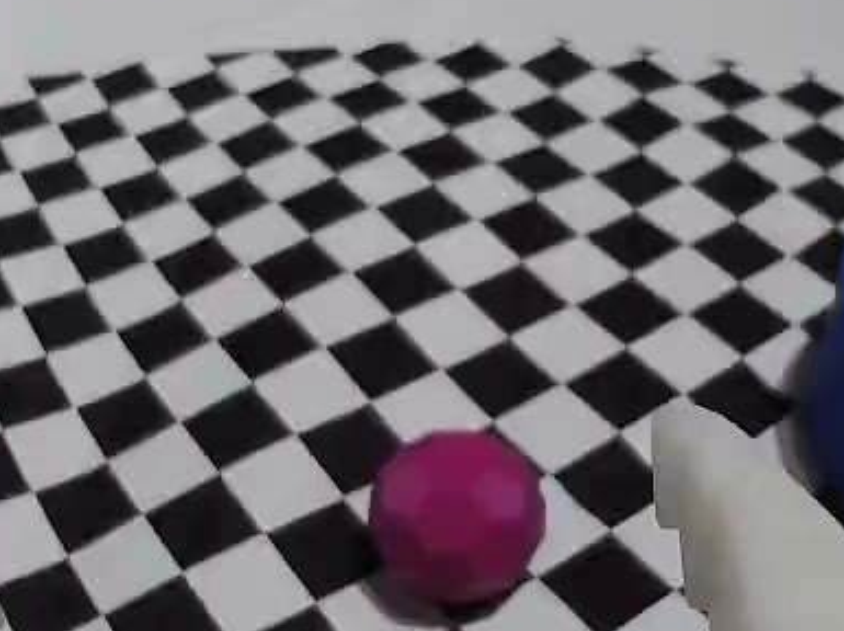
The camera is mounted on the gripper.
Question: 0.5 inches wide hole, the ball at (457, 513) pass or not
Write 1 for yes and 0 for no.
Answer: 0

Question: What's the range from the camera to the ball at (457, 513) in inches? Just the number.
Answer: 8.4

